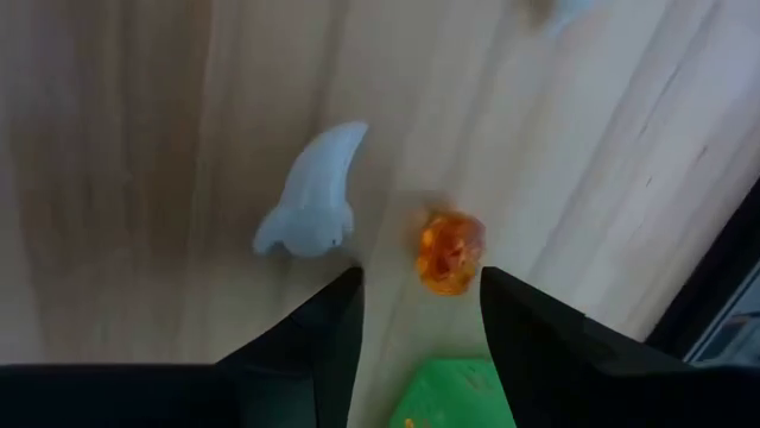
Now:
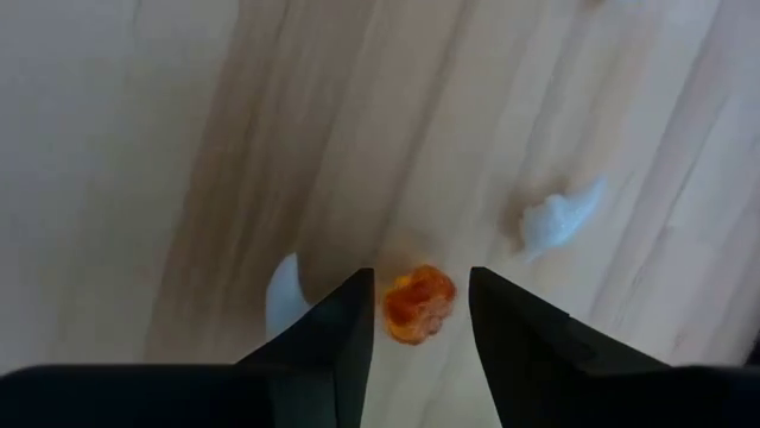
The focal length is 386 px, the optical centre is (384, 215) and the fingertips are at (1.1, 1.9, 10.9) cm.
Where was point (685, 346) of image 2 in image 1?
[706, 160]
